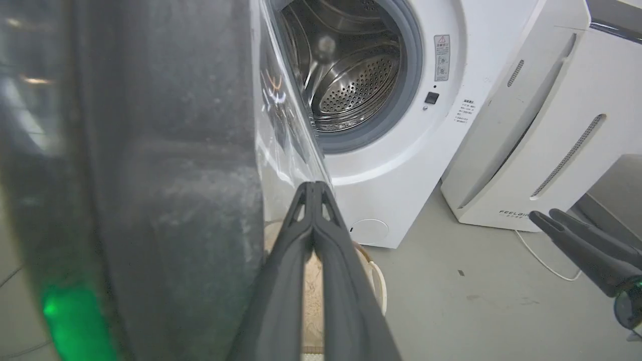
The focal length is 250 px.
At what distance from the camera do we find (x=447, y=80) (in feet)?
1.50

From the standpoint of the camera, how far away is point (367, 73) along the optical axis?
67.8cm

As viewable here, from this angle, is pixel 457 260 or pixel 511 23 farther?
pixel 457 260

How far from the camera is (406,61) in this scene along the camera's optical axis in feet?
1.45

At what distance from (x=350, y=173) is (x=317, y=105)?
13.44 inches

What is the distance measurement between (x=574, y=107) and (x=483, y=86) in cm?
40.1

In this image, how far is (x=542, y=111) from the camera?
24.73 inches

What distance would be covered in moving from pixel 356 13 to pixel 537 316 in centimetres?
96.8

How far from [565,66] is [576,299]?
716mm

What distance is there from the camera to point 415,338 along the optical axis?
1.862ft

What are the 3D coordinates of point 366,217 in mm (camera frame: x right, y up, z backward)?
(133, -117, -655)

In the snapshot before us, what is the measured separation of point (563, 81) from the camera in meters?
0.57

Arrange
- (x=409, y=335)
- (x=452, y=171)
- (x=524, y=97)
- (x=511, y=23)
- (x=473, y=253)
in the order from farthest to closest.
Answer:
(x=452, y=171) → (x=473, y=253) → (x=524, y=97) → (x=409, y=335) → (x=511, y=23)

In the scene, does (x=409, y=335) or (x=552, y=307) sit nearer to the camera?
(x=409, y=335)

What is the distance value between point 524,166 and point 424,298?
505 mm

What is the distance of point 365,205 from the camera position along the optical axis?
630 millimetres

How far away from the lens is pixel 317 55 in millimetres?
763

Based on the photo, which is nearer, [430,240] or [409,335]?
[409,335]

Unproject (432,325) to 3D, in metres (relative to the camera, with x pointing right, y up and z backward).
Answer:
(0.290, -0.379, -0.599)

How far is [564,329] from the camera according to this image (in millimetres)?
631

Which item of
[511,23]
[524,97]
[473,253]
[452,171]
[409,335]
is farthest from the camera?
[452,171]

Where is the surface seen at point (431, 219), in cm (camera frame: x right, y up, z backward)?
(42.9, -17.1, -91.2)

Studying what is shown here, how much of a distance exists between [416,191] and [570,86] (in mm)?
475
